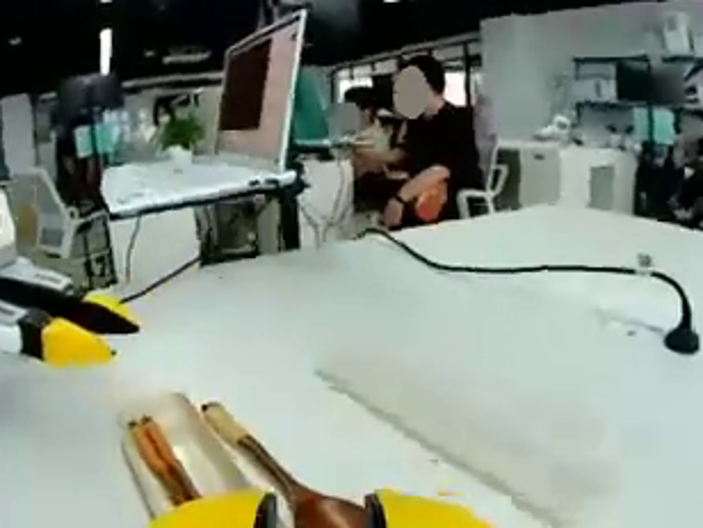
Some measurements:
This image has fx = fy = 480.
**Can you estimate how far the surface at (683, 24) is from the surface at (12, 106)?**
23.7 feet

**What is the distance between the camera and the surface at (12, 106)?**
13.9 feet

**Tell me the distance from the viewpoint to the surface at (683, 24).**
11.6 feet

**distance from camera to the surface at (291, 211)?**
2.9 feet

